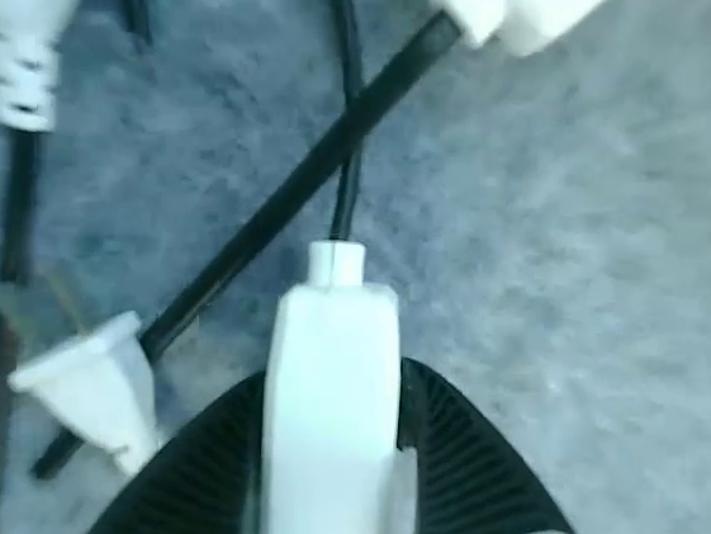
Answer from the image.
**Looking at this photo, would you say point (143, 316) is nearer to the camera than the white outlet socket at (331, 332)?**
No

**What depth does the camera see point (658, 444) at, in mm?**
145

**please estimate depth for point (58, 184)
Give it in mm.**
117

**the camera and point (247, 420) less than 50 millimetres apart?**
No

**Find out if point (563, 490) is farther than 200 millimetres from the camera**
No

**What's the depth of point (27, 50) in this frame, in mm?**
103

